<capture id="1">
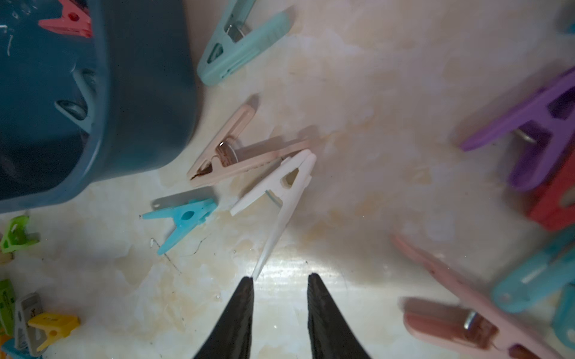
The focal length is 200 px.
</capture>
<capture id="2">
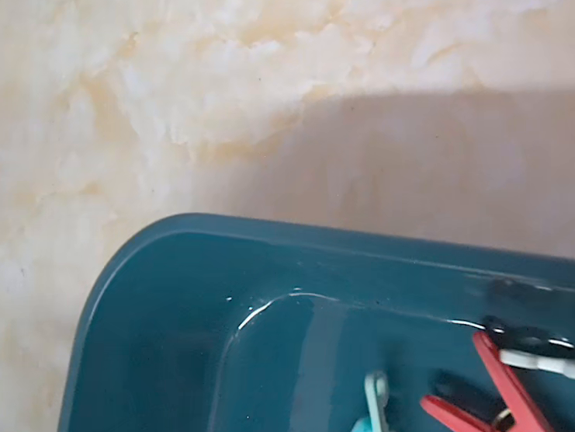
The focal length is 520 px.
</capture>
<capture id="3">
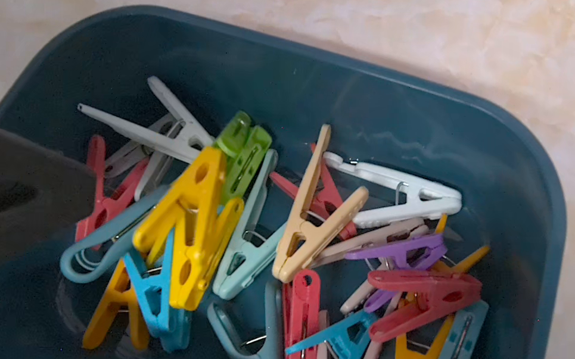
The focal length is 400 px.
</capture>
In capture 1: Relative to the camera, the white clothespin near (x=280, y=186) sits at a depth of 4.9 inches.
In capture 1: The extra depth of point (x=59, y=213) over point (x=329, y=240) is 2.7 inches.
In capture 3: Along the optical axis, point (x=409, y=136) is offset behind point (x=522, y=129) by 1.7 inches.
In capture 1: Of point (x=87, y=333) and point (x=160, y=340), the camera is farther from point (x=87, y=333).
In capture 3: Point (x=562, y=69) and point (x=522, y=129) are 4.8 inches apart.
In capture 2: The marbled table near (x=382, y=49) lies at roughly 8.4 inches from the camera.
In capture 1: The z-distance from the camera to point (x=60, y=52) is 6.6 inches.
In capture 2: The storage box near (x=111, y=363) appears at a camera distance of 7.6 inches.
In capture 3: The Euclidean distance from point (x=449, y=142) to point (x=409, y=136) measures 0.8 inches.
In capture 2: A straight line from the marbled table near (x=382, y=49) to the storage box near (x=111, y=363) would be 5.9 inches long.
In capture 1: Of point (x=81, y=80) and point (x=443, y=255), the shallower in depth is point (x=443, y=255).
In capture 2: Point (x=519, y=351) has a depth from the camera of 6.0 inches.
